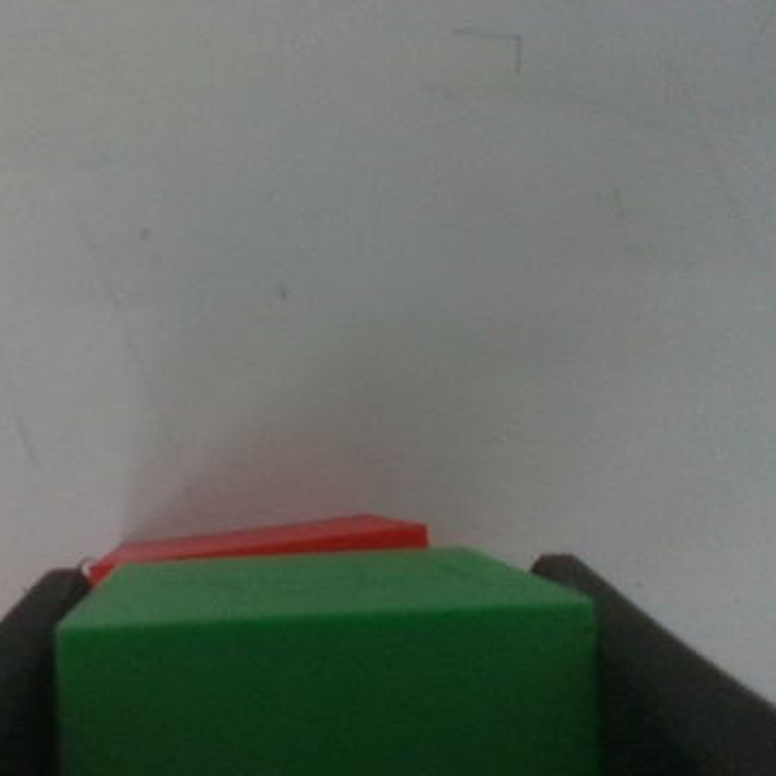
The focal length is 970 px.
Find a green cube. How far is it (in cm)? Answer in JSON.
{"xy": [356, 664], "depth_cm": 8.8}
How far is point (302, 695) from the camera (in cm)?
8.7
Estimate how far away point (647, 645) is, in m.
0.093
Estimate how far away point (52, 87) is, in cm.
19.3
